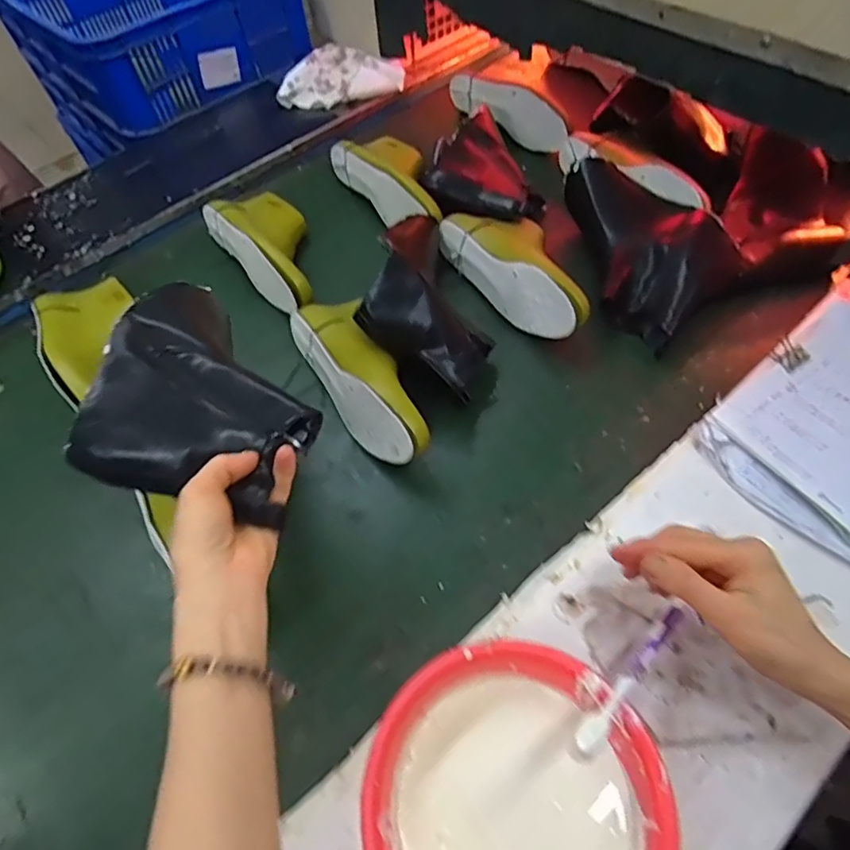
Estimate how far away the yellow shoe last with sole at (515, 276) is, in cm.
71.1
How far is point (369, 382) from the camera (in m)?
0.589
